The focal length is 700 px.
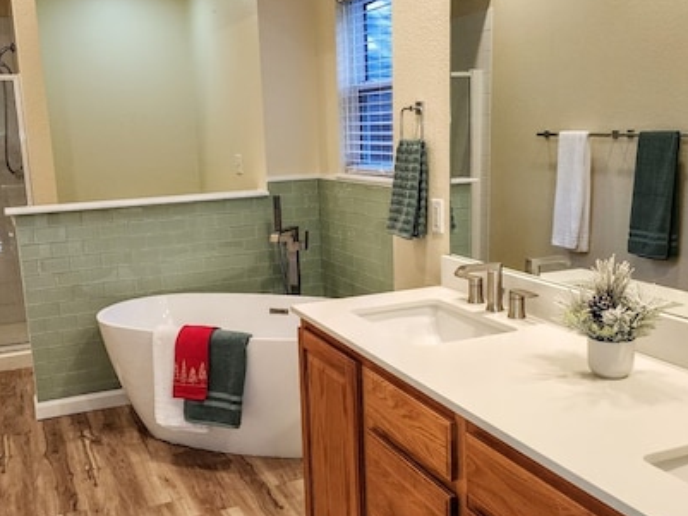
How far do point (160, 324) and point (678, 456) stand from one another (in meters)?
2.90

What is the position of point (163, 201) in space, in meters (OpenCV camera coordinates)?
(-0.98, -0.31, 3.72)

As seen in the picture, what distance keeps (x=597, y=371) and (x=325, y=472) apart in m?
0.95

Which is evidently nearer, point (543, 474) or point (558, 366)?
point (543, 474)

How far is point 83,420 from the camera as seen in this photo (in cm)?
365

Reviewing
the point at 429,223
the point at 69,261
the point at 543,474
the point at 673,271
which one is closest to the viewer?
the point at 543,474

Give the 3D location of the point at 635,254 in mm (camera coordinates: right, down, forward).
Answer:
(696, -8, 1697)

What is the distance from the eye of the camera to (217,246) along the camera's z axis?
154 inches

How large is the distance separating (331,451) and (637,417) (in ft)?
3.24

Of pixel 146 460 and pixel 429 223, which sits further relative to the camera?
pixel 146 460

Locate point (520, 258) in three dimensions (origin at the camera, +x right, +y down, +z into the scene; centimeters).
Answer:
(54, 0, 216)

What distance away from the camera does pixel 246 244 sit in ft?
13.1

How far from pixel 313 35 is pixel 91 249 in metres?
1.74

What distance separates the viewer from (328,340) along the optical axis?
202cm

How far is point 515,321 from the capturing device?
203cm

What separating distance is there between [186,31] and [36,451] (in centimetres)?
331

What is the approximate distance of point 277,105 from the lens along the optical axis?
157 inches

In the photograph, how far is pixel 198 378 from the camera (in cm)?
302

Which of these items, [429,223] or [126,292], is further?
[126,292]

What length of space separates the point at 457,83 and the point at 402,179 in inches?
17.4

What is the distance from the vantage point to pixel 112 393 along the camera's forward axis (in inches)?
150

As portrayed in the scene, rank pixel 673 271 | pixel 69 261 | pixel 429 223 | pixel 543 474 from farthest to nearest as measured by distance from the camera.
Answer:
pixel 69 261 → pixel 429 223 → pixel 673 271 → pixel 543 474

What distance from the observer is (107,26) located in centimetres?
506
